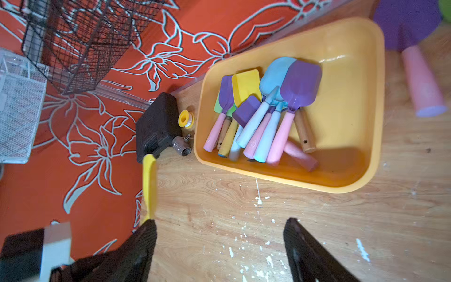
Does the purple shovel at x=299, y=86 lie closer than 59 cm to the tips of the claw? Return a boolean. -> true
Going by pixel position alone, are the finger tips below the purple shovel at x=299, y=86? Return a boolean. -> true
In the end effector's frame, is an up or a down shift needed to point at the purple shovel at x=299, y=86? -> up
